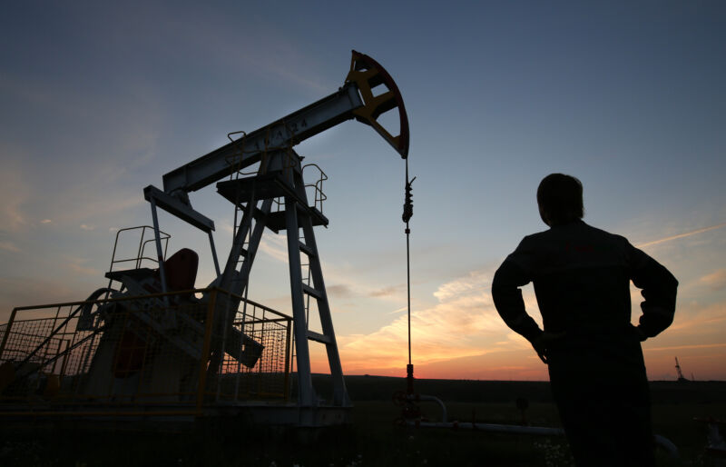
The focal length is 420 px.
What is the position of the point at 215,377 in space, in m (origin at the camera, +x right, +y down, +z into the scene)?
(-2.50, 2.44, 7.15)

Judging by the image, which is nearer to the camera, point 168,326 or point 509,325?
point 509,325

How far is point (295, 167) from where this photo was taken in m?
9.25

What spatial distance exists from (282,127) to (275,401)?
5.83m

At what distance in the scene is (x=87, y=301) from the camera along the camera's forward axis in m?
7.87

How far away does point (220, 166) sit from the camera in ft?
33.0

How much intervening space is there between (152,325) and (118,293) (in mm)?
2249

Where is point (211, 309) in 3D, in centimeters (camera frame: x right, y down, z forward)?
(-218, 109, 608)

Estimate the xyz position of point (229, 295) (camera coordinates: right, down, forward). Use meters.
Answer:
(-2.09, 0.97, 6.60)

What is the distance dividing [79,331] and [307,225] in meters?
4.75

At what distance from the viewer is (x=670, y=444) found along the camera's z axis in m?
4.77

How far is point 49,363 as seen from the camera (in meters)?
7.85

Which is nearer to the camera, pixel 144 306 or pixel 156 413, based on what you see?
pixel 156 413

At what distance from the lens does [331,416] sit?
279 inches

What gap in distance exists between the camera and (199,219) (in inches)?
396

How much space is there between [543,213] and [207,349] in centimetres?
505

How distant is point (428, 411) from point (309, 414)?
2651 centimetres

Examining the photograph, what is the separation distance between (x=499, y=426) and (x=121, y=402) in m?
6.30

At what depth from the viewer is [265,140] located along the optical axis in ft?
31.2

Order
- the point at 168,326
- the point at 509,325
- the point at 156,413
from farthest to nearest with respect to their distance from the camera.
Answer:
1. the point at 168,326
2. the point at 156,413
3. the point at 509,325

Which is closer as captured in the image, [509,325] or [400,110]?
[509,325]

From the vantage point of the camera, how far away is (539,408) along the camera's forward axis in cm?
3703

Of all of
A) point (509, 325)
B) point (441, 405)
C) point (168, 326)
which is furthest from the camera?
point (441, 405)
